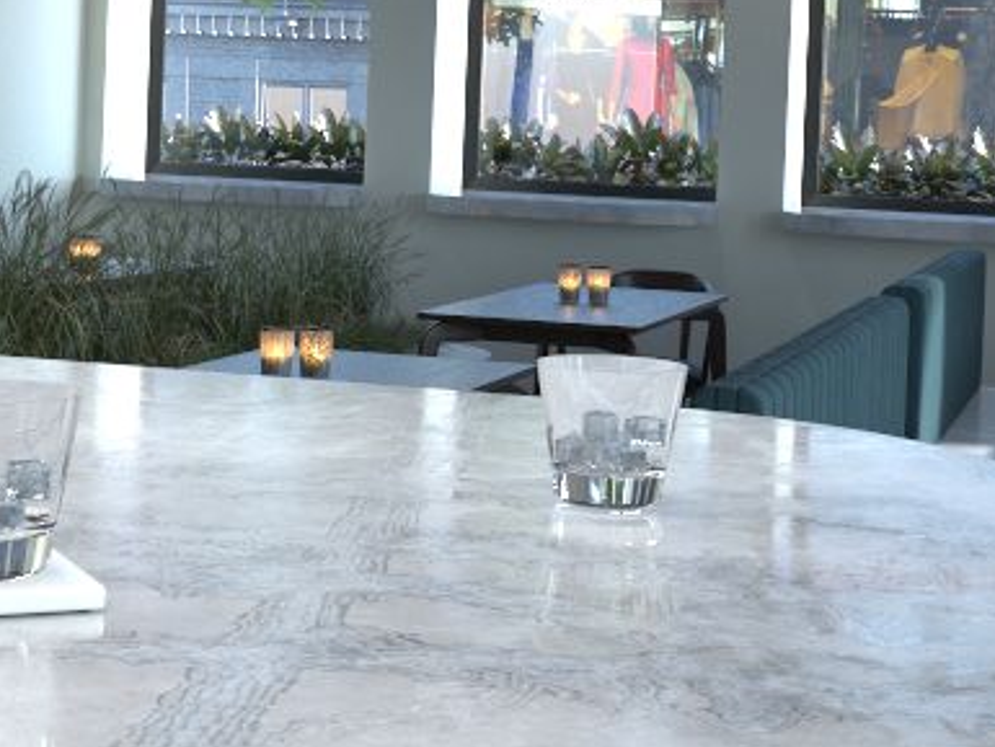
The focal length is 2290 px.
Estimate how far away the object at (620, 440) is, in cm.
167.8
